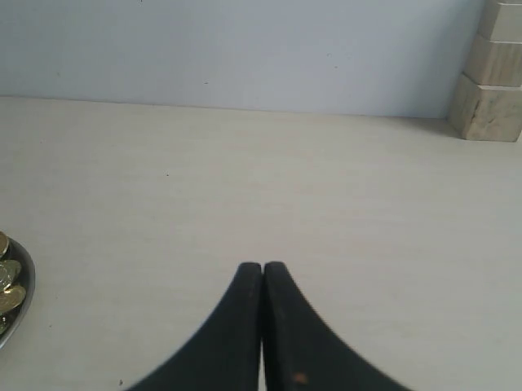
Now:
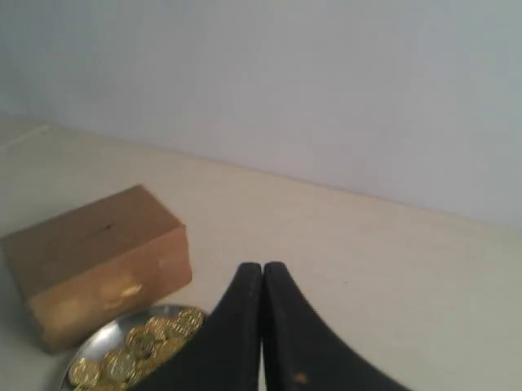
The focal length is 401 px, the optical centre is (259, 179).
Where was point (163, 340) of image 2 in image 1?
out of view
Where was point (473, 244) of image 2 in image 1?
[291, 127]
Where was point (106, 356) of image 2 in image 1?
out of view
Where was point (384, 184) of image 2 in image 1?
[201, 86]
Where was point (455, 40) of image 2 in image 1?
out of view
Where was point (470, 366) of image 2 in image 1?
[298, 211]
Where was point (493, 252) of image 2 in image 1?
[308, 129]
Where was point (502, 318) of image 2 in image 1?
[322, 172]
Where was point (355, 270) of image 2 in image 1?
[177, 162]
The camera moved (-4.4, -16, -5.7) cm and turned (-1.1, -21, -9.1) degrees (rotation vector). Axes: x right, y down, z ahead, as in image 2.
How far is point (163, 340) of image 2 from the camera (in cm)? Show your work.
In image 1: out of view, so can't triangulate
Depth by eye ≈ 47.9 cm
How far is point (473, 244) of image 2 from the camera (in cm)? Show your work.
In image 1: (291, 127)
Lens distortion: small
Without the rotation = (291, 127) rotated by (1.1, 21, 9.1) degrees = (460, 132)
Disparity in y = 132 - 244 = -112 px
Pixels from centre = 132 - 179 = -47 px
Depth = (focal length * move down - pixels from centre * move ahead) / disparity = (401 * (-16) - (-47) * (-5.7)) / (-112) = (-6416 - 267.9) / (-112) = -6683.9 / (-112) = 59.7 cm
